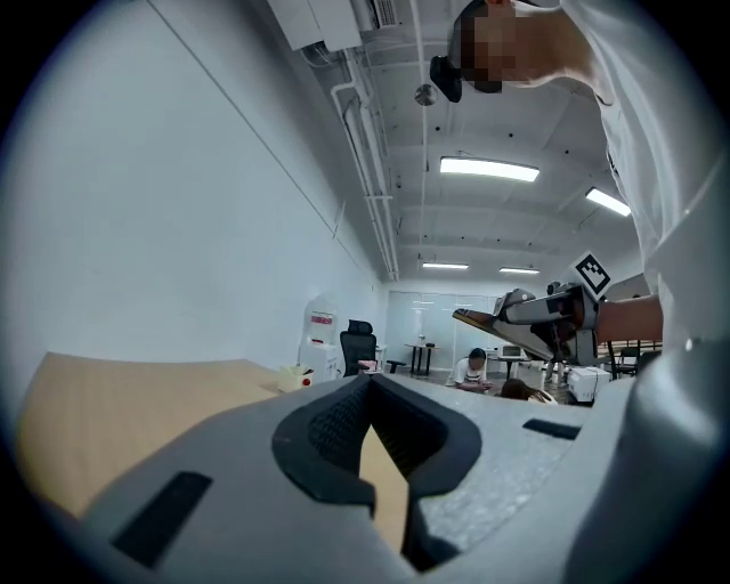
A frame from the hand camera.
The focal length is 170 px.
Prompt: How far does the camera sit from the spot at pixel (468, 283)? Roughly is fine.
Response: 5.2 m

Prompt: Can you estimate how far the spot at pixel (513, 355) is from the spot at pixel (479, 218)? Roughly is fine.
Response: 3.2 m

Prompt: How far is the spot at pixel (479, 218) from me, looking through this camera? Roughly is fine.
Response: 3.6 m

